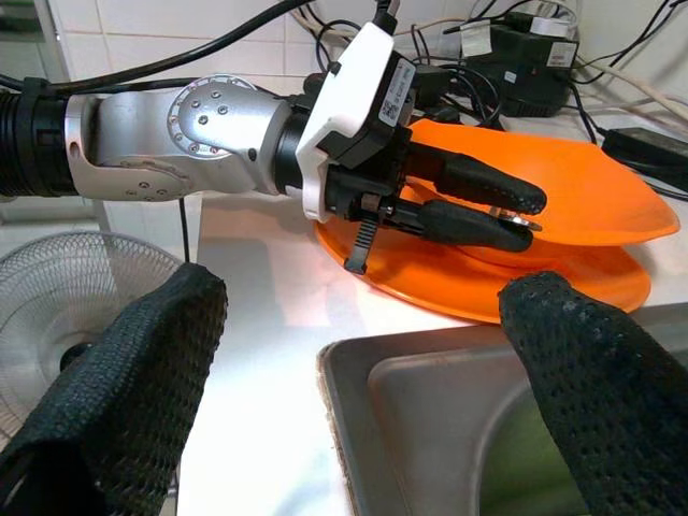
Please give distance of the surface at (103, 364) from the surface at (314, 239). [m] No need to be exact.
~0.26 meters
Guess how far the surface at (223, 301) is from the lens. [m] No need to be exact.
~0.10 meters
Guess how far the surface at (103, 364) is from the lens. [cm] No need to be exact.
~6 centimeters
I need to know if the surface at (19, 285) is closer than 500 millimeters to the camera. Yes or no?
no
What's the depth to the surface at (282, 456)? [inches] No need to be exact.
~7 inches
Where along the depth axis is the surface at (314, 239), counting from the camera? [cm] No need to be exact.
~32 centimeters
